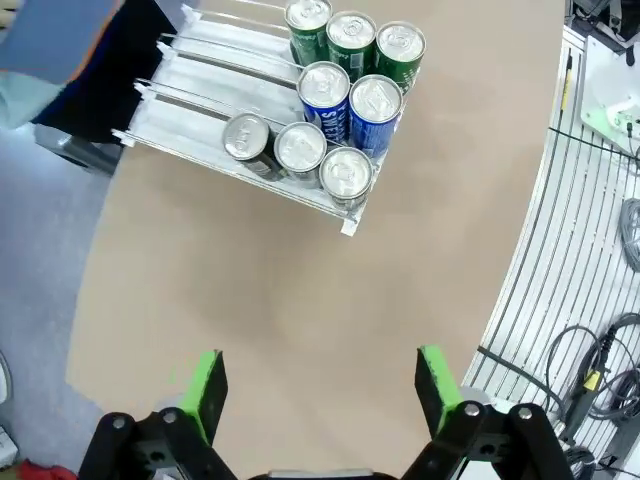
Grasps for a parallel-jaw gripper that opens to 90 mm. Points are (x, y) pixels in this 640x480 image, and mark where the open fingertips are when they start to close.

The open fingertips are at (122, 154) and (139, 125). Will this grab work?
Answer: Yes

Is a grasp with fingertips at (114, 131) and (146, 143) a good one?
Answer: Yes

